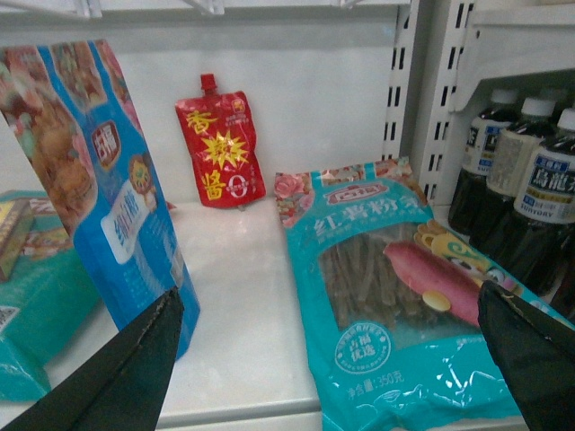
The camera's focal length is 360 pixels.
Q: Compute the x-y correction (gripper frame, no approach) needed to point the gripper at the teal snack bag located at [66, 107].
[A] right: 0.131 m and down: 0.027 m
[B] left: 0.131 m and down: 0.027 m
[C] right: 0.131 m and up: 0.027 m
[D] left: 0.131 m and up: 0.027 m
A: D
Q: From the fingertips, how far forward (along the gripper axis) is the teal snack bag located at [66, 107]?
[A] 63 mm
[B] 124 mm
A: B
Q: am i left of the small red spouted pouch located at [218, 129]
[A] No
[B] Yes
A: A
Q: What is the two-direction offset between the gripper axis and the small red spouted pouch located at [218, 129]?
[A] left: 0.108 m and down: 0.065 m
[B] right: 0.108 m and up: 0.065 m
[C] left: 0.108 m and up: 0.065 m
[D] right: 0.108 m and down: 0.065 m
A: A
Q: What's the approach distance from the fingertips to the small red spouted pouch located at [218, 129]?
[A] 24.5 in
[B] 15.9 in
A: B
